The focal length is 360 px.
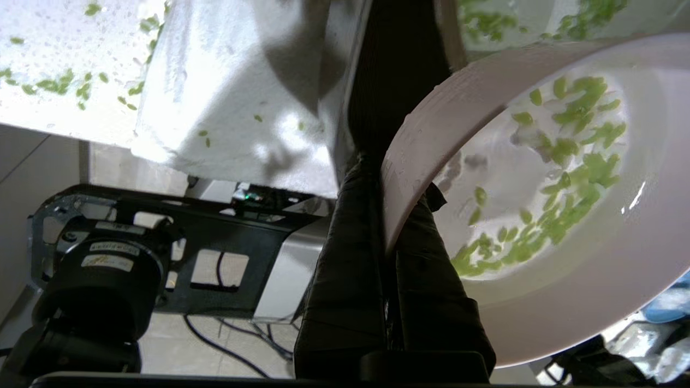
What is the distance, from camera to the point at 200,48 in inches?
12.12

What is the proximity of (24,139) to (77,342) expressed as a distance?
0.72 metres

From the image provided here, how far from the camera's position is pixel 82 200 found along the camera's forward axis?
0.33 m

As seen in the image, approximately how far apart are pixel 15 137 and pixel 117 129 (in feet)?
2.03

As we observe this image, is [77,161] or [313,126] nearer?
[313,126]

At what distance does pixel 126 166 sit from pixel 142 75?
1085 mm

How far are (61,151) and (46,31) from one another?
34.81 inches

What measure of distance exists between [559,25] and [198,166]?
361 millimetres

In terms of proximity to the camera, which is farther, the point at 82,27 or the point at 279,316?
the point at 279,316

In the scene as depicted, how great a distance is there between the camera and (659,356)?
2.861 feet

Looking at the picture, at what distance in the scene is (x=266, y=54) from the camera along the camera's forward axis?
0.32 meters

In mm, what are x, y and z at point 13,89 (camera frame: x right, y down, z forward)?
(-276, -87, 296)

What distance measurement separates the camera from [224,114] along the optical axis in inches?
13.50

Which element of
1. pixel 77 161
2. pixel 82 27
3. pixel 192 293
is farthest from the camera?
pixel 77 161

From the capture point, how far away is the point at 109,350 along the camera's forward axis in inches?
11.20

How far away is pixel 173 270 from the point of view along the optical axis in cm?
39.6

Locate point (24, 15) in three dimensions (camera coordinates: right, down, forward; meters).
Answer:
(-0.244, -0.136, 0.272)

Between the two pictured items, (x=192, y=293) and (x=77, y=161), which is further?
(x=77, y=161)

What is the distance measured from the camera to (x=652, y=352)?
0.87 meters

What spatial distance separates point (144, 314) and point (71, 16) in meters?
0.25

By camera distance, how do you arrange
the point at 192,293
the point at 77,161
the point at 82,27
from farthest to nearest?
1. the point at 77,161
2. the point at 192,293
3. the point at 82,27

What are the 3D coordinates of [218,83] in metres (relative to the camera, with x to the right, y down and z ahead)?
(-0.116, -0.101, 0.326)

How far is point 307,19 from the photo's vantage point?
312 mm
